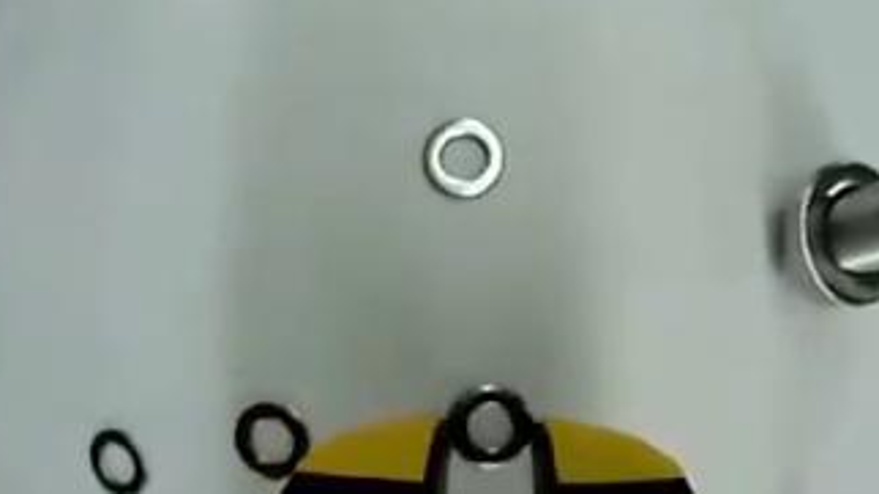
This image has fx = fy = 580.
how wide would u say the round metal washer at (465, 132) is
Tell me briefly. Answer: Approximately 1.8 centimeters.
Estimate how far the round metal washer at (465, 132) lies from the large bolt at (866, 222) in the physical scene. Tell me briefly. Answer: That's roughly 9.3 centimeters.
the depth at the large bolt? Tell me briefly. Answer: I'd say 9.9 centimeters.
